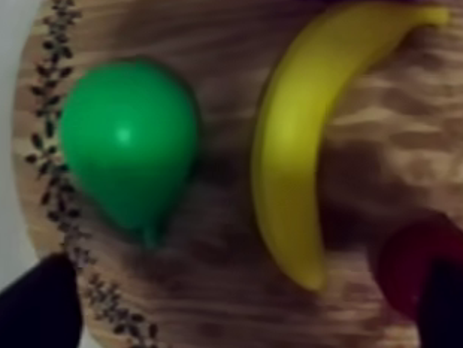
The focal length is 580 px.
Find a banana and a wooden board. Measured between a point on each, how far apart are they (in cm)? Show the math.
Banana: pixel (354, 33), depth ~ 25.1 cm
Wooden board: pixel (462, 138), depth ~ 27.7 cm
Gap across the image ~ 7.3 cm
Depth gap = 27.7 - 25.1 = 2.6 cm
Straight-line distance = sqrt(gap across the image**2 + depth gap**2) = sqrt(7.3**2 + 2.6**2) = 7.7 cm
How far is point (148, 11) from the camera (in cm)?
28.7
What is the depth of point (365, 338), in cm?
28.0
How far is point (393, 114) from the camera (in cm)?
28.0
